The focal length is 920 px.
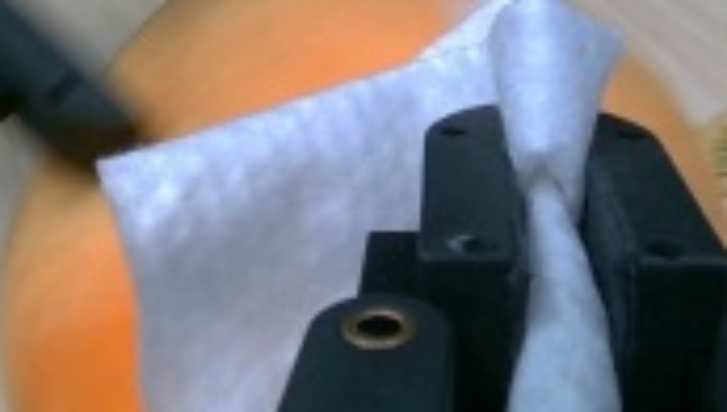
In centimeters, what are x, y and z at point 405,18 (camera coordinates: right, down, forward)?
(0.7, -3.2, 15.5)

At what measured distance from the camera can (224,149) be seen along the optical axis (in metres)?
0.112

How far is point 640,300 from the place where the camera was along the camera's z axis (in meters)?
0.073

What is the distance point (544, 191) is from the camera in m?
0.095

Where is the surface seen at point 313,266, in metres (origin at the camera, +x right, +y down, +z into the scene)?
(-0.006, 0.007, 0.118)

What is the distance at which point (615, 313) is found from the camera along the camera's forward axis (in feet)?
0.262

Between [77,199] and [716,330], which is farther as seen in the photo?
[77,199]

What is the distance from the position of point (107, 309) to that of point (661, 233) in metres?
0.078

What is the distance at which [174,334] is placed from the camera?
4.43 inches

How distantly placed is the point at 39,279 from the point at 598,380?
0.090 metres

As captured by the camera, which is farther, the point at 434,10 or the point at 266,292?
the point at 434,10

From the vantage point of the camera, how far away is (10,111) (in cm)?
14.7

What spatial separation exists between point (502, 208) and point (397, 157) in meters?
0.042

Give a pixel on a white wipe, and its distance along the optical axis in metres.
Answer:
(271,220), 0.114 metres

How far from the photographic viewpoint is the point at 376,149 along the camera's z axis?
12.1cm

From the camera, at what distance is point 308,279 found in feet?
0.387

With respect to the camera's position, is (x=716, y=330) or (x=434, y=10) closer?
(x=716, y=330)
